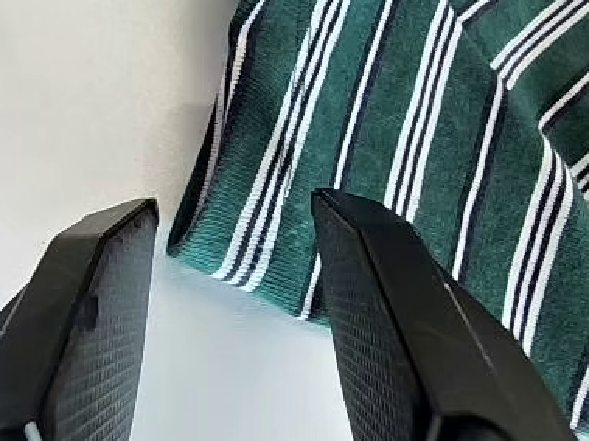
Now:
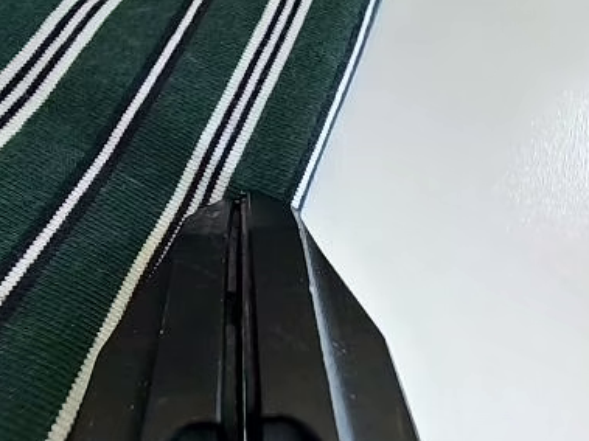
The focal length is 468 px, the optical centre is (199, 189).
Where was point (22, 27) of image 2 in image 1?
out of view
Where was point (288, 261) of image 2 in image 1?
on the gripper
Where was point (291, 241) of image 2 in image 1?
on the gripper
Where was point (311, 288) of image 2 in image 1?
on the gripper
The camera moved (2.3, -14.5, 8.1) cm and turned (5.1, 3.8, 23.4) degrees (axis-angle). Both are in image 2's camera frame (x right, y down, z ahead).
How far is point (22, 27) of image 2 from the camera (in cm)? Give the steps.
Same point in image 1: out of view, so can't triangulate
Estimated depth ≈ 10.8 cm
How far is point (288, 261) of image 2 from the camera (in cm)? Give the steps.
Same point in image 1: it moves with the camera, so can't triangulate
Estimated depth ≈ 6.7 cm
